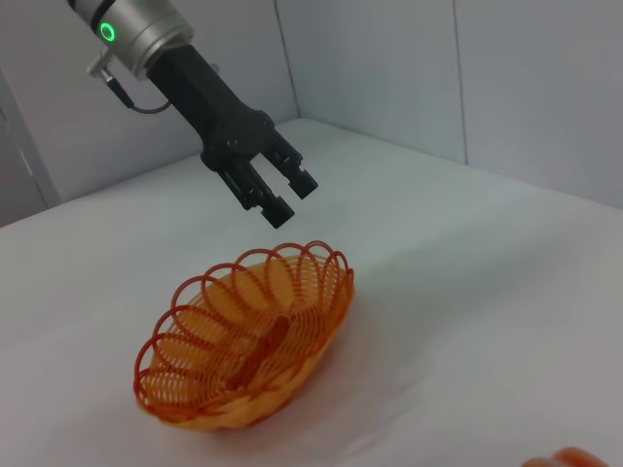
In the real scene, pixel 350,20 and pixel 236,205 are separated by 0.29 m, point to point.
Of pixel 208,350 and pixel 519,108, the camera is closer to pixel 208,350.
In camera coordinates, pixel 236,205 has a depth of 0.73 m.
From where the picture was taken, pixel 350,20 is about 0.77 m away.
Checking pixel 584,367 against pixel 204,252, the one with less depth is pixel 584,367.
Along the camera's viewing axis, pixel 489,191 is 0.62 m out.
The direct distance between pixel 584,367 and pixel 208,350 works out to 0.27 m.
